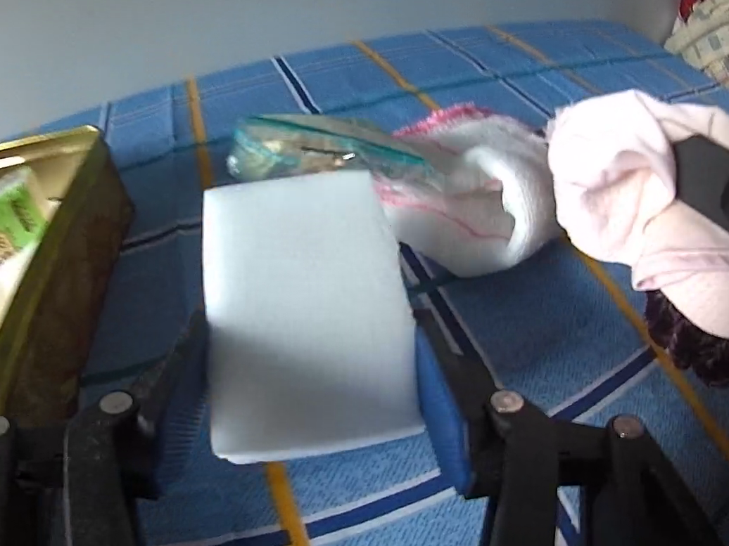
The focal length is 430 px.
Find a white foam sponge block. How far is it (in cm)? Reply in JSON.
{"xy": [309, 315], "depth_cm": 10.9}
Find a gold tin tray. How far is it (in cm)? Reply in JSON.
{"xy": [28, 381], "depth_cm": 11.8}
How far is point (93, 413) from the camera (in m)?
0.069
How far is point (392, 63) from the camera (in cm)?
34.3
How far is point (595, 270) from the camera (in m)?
0.165
